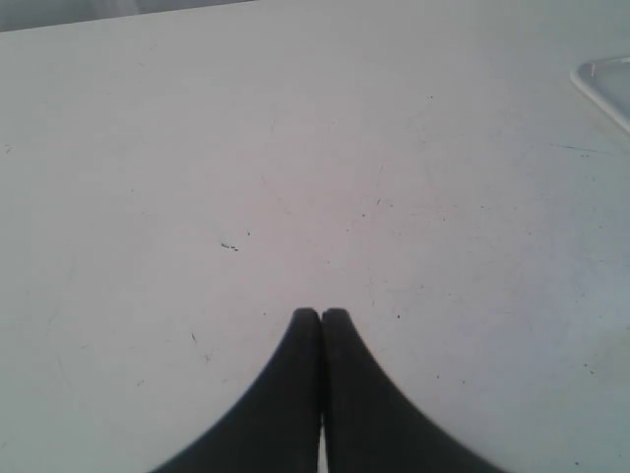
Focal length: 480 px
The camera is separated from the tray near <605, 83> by 42.9 cm.
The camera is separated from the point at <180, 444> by 22.7 cm.
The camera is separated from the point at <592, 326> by 24.6 cm.
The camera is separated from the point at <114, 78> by 52.6 cm.
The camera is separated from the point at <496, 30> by 53.2 cm.
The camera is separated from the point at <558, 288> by 26.6 cm.
